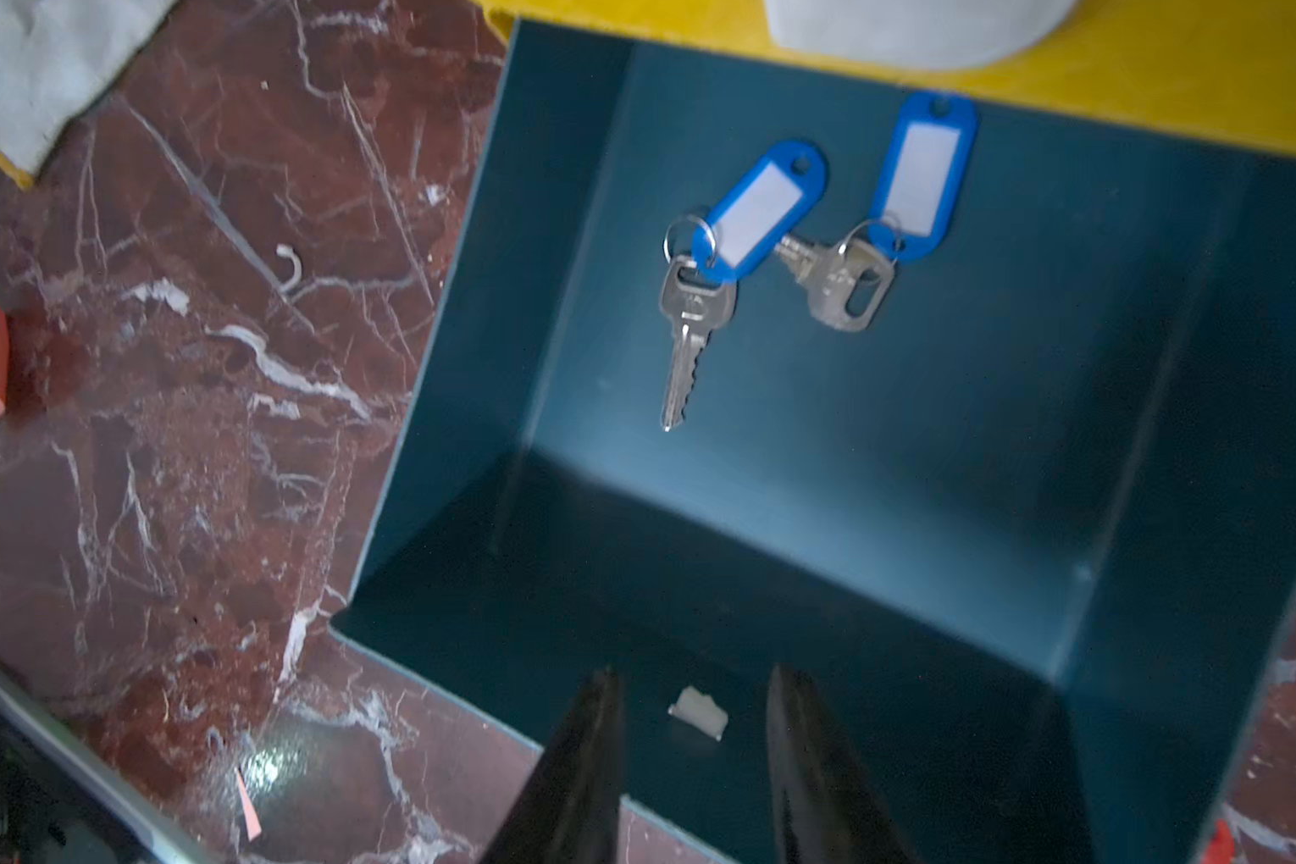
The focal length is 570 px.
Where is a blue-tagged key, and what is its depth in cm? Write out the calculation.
Pixel: (777, 192)
Endpoints: (734, 186), (785, 234)
Span in the image = √((785 − 734)² + (234 − 186)²) = 70 px
True span ≈ 2.2 cm
Distance from the camera = focal length × true span / span in the image = 570 × 2.2 / 70 = 17.9 cm
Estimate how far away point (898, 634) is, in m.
0.181
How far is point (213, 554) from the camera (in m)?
0.317
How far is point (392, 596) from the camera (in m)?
0.182
